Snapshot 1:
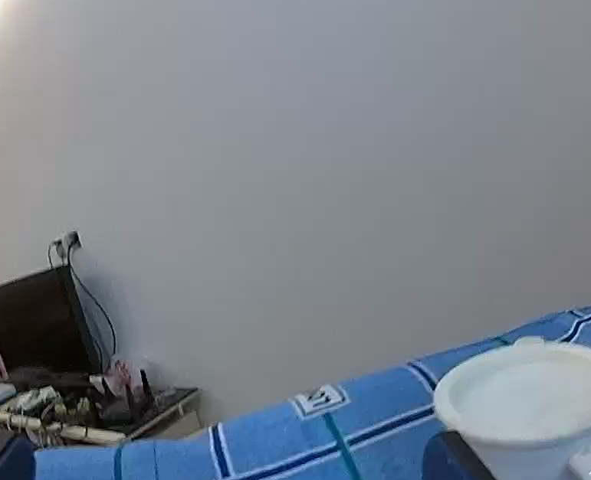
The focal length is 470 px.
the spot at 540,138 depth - 0.94 meters
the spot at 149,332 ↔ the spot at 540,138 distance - 1.40 meters
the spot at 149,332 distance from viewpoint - 1.62 meters
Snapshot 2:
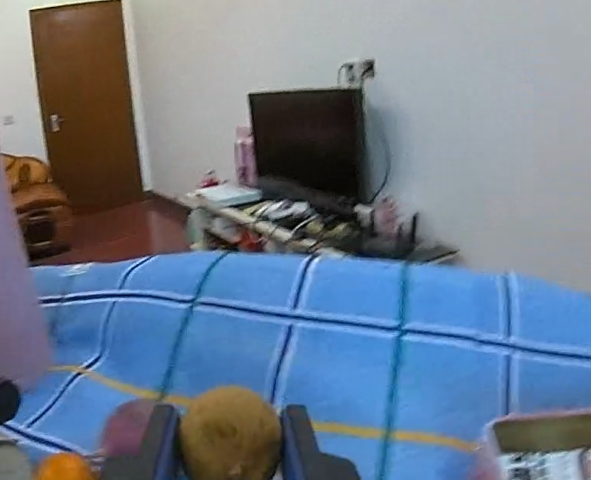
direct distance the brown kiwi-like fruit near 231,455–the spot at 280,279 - 0.27 meters
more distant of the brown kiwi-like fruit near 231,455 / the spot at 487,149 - the spot at 487,149
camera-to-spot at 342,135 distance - 1.80 meters
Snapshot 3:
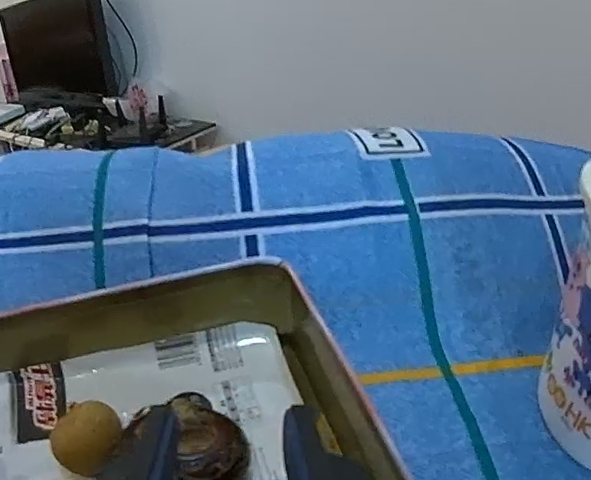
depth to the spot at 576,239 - 0.22 meters
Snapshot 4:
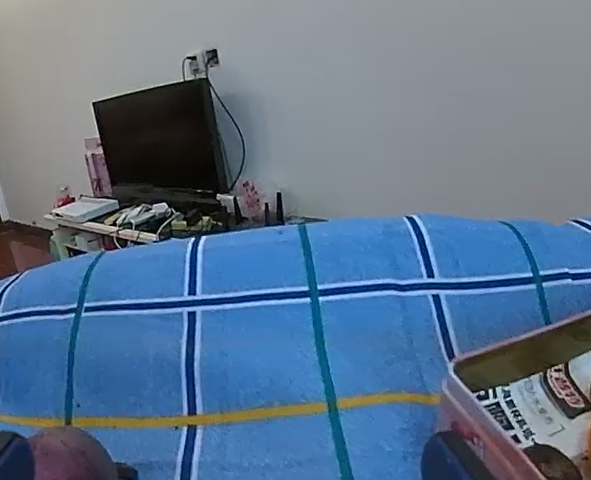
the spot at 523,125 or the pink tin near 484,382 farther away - the spot at 523,125
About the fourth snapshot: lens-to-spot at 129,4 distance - 1.91 meters
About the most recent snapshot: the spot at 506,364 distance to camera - 0.22 meters
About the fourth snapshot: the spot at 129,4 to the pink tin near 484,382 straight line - 2.23 meters
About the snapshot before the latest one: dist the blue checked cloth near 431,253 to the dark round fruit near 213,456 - 0.14 meters
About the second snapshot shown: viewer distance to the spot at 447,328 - 0.31 meters
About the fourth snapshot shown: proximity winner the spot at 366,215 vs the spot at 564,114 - the spot at 564,114
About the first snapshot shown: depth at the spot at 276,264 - 1.33 meters
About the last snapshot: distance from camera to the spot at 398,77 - 1.32 meters
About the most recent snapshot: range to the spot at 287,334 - 0.28 meters
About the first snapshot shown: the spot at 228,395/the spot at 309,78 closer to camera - the spot at 309,78
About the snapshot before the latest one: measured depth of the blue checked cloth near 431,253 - 0.22 meters
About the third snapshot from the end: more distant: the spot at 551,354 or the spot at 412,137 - the spot at 412,137
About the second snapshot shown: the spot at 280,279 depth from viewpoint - 0.36 meters
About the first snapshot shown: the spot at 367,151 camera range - 1.15 meters
